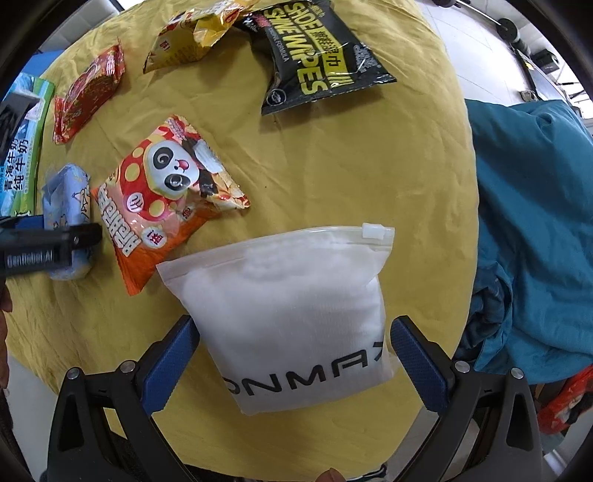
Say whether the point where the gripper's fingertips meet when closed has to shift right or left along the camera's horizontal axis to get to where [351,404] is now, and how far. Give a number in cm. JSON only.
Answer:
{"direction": "right", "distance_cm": 4.5}

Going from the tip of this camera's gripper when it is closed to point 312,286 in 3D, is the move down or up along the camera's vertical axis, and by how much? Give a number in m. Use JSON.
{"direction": "up", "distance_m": 0.021}

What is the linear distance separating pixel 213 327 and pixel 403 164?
151mm

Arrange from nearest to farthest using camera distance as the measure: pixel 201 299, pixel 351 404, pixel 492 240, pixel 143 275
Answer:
pixel 201 299
pixel 143 275
pixel 351 404
pixel 492 240

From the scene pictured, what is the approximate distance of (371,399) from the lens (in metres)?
0.156

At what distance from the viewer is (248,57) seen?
11.6 centimetres

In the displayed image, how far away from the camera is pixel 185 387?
147 millimetres

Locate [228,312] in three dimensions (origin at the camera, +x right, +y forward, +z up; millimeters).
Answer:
(-32, 100, -28)

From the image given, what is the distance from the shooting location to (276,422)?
0.155 metres

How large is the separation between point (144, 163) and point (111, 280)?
0.093 metres

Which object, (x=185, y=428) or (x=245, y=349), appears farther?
(x=185, y=428)

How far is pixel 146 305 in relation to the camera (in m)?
0.135

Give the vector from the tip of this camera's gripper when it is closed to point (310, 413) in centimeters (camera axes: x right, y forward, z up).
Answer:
(1.0, 2.4, -9.7)

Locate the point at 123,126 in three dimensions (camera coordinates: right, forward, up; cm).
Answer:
(-12.5, 11.0, 9.0)

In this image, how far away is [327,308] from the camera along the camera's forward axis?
0.335ft

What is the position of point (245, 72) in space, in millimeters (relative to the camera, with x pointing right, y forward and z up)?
(-35, 118, 123)

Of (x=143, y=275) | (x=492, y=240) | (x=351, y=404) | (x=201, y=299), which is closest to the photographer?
(x=201, y=299)

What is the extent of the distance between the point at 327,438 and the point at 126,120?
31.4 cm

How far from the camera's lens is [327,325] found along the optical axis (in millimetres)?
103

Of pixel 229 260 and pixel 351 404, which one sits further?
pixel 351 404

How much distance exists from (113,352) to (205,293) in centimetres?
14.5

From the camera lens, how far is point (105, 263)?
128 mm

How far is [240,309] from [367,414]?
15.8 centimetres

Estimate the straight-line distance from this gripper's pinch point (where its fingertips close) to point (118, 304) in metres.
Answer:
0.139

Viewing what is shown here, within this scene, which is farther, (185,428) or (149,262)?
(185,428)

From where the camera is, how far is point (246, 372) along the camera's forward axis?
0.103 meters

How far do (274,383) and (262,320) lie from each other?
0.122 ft
